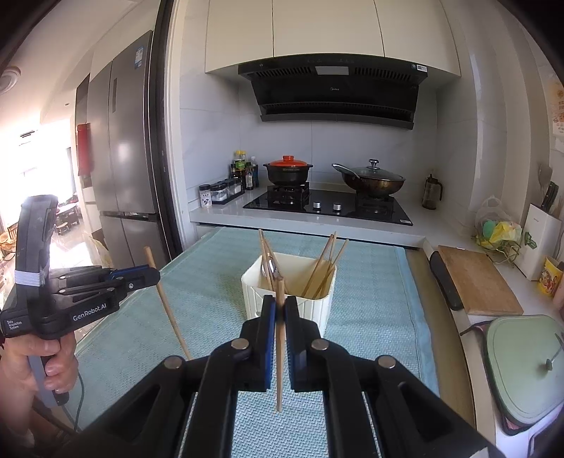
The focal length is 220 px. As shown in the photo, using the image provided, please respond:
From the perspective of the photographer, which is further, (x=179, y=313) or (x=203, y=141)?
(x=203, y=141)

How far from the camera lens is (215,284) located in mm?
568

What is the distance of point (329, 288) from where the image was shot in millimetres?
355

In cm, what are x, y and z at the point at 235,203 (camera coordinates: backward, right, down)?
(-104.5, -21.0, -19.8)

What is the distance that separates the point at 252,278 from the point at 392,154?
3.697 ft

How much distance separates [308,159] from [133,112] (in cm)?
104.0

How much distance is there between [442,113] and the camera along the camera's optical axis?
0.765 meters

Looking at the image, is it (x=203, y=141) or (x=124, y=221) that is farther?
(x=124, y=221)

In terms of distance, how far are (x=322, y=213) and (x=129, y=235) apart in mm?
1156

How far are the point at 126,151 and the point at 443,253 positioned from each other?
1463 mm

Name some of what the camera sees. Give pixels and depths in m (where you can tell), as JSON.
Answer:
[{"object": "fridge", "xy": [130, 165], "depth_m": 0.901}, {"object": "green lid", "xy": [528, 366]}]

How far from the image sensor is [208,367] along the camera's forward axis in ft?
0.204

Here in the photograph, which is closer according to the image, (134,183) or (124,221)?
(134,183)

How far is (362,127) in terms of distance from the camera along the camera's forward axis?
105.0cm

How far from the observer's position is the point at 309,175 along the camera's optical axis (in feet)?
4.214

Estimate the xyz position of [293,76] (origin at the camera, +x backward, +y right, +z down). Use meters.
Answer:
(-0.854, 0.074, -0.847)

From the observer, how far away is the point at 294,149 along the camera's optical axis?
1.237 metres

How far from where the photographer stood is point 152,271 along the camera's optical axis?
0.658 ft
